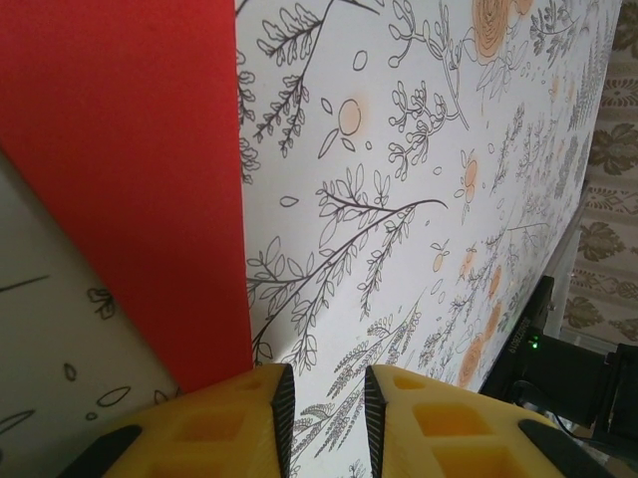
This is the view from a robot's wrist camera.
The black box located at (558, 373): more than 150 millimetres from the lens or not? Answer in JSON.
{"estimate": true}
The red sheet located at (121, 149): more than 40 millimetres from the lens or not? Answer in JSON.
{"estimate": true}
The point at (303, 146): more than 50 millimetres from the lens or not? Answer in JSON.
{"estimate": true}
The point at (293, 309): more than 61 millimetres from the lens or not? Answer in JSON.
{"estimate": true}
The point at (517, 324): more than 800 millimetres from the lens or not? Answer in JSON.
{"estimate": false}
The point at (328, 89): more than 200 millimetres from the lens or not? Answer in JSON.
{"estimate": false}
